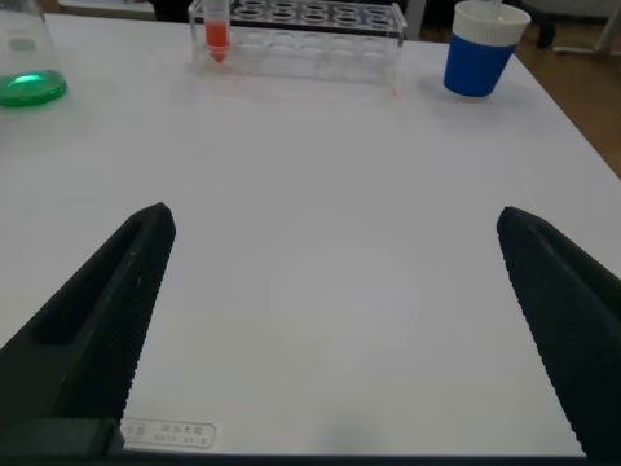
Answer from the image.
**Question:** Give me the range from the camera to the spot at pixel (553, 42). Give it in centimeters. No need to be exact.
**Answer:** 285

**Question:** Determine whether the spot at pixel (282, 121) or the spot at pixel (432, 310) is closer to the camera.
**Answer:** spot at pixel (432, 310)

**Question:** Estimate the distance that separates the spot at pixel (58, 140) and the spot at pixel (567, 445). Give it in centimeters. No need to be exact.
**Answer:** 45

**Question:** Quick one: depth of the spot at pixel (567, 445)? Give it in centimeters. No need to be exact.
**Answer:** 22

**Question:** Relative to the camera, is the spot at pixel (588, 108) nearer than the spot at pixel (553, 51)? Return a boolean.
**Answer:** True

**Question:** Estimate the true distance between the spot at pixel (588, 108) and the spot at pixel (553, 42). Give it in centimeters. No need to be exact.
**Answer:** 97

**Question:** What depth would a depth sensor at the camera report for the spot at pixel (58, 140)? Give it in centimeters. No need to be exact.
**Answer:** 39

